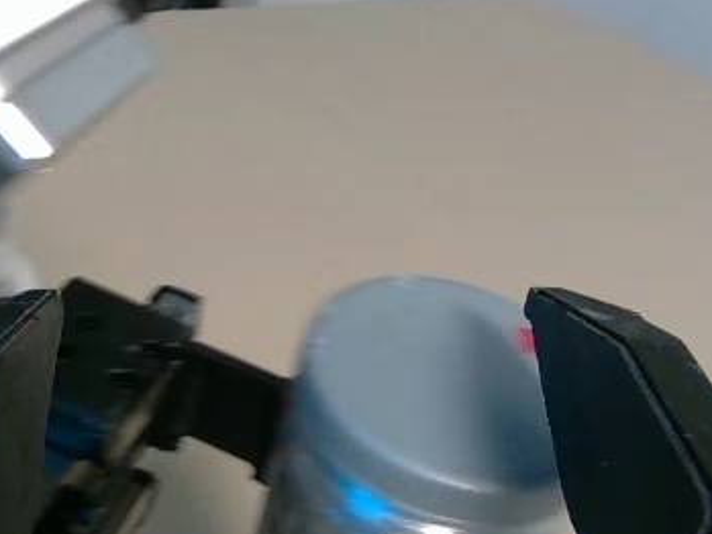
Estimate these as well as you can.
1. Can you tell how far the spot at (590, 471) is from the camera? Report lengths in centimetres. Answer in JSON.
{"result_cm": 10.8}
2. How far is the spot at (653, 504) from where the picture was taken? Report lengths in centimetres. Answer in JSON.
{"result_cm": 9.3}
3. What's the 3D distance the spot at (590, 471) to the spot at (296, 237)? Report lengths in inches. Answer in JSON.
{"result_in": 17.6}
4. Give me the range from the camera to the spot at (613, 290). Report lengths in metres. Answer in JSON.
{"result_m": 0.599}
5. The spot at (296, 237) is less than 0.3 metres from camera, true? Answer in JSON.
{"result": false}
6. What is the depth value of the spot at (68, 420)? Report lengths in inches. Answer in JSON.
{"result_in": 6.7}
